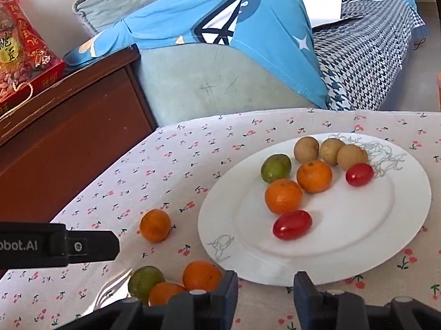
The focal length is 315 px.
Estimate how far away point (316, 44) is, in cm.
55.8
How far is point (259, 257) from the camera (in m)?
0.229
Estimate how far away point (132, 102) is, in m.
0.513
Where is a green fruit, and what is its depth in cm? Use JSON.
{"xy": [275, 168], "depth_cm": 29.5}
